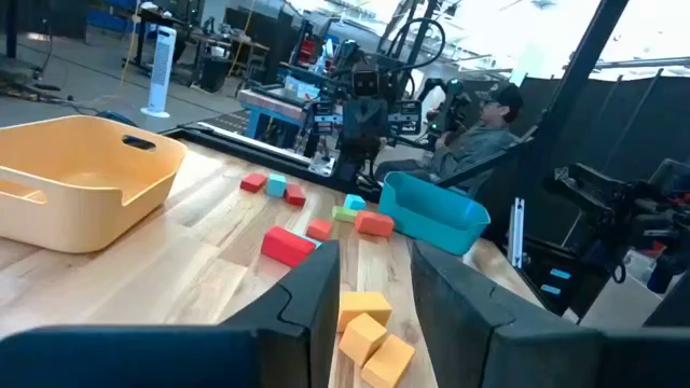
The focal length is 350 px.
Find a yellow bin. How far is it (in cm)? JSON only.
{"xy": [90, 167], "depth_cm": 46.9}
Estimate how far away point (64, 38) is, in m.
4.20
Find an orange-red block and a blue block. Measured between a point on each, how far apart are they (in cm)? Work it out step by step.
Orange-red block: at (374, 224), depth ≈ 59.8 cm
Blue block: at (276, 179), depth ≈ 62.8 cm
Difference across the image ≈ 19.1 cm
Depth difference = 62.8 − 59.8 = 3.0 cm
Total distance = √(difference across the image² + depth difference²) = √(19.1² + 3.0²) = 19.3 cm
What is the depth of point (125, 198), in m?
0.45
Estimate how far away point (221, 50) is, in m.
4.69
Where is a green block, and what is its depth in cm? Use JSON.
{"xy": [343, 215], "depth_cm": 62.0}
